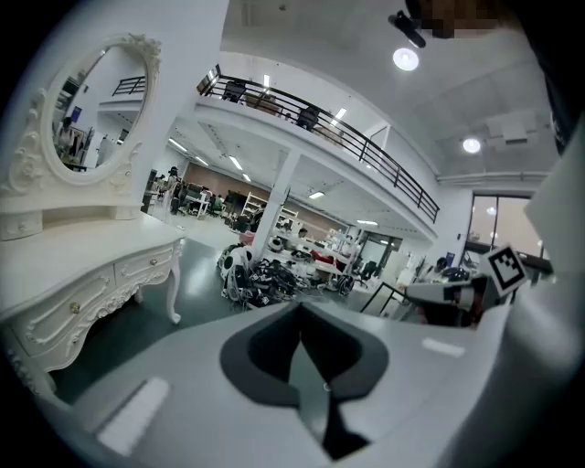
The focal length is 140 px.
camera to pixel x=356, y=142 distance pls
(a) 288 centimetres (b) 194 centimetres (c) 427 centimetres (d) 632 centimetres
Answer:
(a) 288 centimetres
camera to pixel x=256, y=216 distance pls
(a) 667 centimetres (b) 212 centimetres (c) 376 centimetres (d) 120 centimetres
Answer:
(c) 376 centimetres
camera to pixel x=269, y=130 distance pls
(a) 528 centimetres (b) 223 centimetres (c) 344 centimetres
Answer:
(b) 223 centimetres
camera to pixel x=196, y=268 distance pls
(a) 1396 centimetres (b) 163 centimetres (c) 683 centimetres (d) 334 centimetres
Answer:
(b) 163 centimetres
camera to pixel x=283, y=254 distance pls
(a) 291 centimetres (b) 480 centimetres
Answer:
(a) 291 centimetres
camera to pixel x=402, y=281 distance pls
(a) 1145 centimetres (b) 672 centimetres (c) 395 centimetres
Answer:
(c) 395 centimetres
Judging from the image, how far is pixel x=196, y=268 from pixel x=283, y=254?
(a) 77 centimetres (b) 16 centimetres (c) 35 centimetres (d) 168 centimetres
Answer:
(d) 168 centimetres
